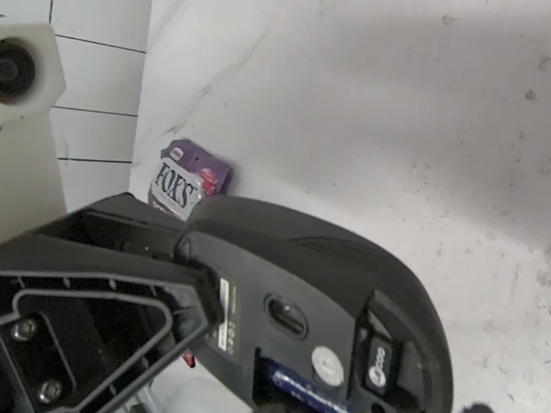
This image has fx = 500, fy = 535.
Estimate the camera's range to point (40, 240).
A: 6.9 inches B: 13.5 inches

A

Depth to point (514, 308), please.
A: 3.8 inches B: 15.4 inches C: 1.9 inches D: 7.6 inches

D

Measure the straight-line distance from point (40, 240) to point (275, 42).
A: 19.7 inches B: 9.3 inches C: 4.4 inches

B

Give the depth of point (466, 270) relative to the camera.
A: 4.9 inches B: 8.5 inches

B

Quick one: depth of point (230, 248)?
A: 8.7 inches B: 5.7 inches

B

Estimate how far from the lens point (503, 200) is.
A: 14.7 inches B: 7.8 inches C: 27.9 inches D: 4.1 inches

B

Camera-to-point (33, 379) range?
A: 13.9 inches B: 7.0 inches

B

